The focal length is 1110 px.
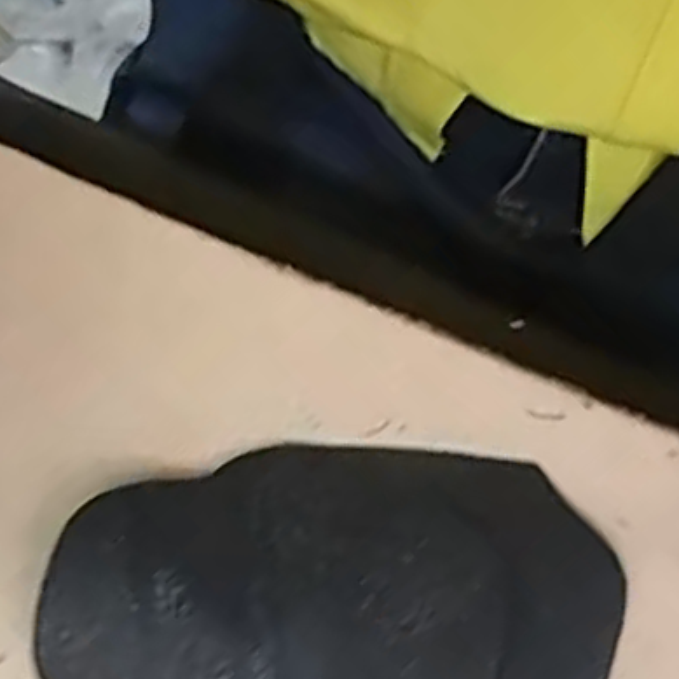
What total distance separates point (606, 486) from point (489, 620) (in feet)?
0.16

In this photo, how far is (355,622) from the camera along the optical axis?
0.25 metres

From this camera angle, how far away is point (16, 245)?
11.53 inches

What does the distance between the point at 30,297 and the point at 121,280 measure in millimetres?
23

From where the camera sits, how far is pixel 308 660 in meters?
0.25

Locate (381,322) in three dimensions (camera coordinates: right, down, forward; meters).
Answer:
(0.011, -0.005, 0.286)

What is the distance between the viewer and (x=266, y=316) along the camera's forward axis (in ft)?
0.94

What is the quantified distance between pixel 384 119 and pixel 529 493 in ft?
0.65

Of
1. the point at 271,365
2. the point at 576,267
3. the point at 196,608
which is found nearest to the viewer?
the point at 196,608

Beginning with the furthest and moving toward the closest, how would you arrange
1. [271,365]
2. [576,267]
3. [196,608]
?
[576,267]
[271,365]
[196,608]

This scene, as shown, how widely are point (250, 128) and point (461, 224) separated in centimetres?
8.8

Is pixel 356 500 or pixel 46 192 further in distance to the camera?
pixel 46 192

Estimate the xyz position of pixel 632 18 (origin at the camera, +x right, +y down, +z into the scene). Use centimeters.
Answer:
(7.5, -8.2, 27.9)

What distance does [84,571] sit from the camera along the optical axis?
0.26 metres

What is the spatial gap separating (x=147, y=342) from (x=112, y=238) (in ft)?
0.10

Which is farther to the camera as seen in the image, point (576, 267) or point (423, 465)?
point (576, 267)

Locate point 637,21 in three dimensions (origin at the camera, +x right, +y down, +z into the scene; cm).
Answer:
(7.6, -8.1, 27.9)

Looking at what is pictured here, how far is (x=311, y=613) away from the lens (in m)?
0.25

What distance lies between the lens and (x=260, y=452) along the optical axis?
274 mm

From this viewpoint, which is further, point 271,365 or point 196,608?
point 271,365

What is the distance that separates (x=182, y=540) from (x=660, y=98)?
0.556 ft

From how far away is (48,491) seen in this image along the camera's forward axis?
27.1 centimetres

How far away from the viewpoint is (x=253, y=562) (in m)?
0.26
